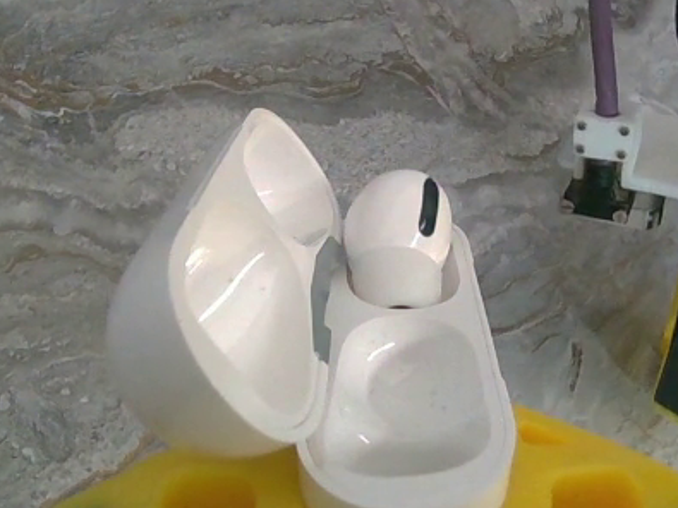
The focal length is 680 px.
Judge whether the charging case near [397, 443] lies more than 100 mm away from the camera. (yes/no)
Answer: No
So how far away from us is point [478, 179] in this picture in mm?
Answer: About 333 mm
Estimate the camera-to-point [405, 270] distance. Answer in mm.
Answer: About 79 mm
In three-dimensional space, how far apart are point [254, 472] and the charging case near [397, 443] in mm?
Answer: About 15 mm
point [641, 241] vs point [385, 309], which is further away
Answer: Point [641, 241]
